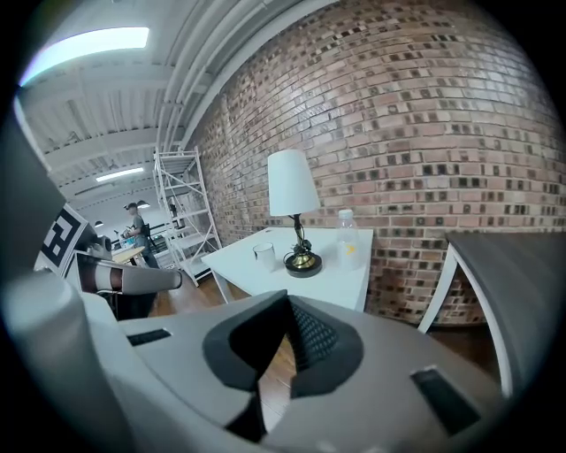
Q: distance from camera to the lamp at (292, 181)?
A) 184 mm B) 335 mm
A: B)
Q: Is the spot at (251, 188) or the spot at (383, 250) the nearer one?
A) the spot at (383, 250) B) the spot at (251, 188)
A: A)
Q: Does the spot at (235, 135) lie beyond 2000 mm of the camera?
A) No B) Yes
A: A)
Q: Which one is farther, camera-wise: the spot at (234, 161) or the spot at (386, 195)?
A) the spot at (234, 161) B) the spot at (386, 195)
A: A)
Q: Length of the straight line joining the lamp at (292, 181) and the spot at (208, 128)?
A) 870 mm B) 1844 mm
A: B)
